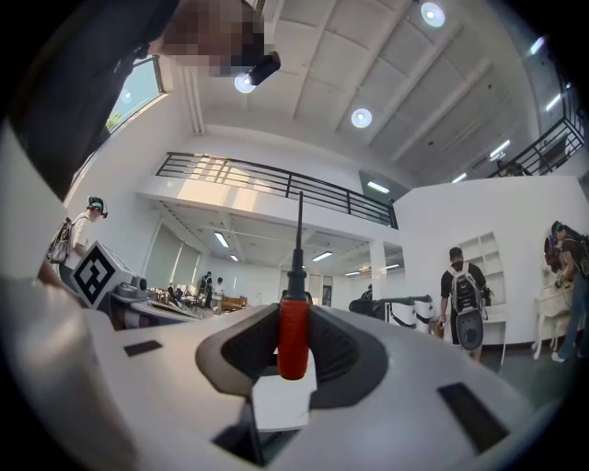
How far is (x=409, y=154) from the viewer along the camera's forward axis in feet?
12.82

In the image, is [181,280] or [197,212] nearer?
[197,212]

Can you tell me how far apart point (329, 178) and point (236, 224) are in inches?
111.07

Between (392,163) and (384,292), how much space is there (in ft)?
16.69

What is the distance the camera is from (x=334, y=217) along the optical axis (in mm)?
2832

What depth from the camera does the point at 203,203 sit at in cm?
225.1

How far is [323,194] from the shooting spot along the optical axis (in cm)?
321.3

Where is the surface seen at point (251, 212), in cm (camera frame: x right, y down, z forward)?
(-81.5, -41.1, 244.8)

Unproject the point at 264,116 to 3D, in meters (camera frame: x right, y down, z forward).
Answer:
(-1.029, -3.876, 3.624)

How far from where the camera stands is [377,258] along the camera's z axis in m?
2.79

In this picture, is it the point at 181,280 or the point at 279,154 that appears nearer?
the point at 279,154

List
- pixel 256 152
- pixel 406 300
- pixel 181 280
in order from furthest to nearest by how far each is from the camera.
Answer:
pixel 181 280, pixel 256 152, pixel 406 300

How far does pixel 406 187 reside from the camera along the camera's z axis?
14.693 feet

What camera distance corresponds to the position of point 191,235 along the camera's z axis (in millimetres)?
4593

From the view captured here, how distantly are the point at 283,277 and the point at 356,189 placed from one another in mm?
5273

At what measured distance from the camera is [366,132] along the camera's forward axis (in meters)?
3.95

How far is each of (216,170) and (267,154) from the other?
4.794 feet

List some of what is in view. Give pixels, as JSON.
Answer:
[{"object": "screwdriver", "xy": [293, 334]}]
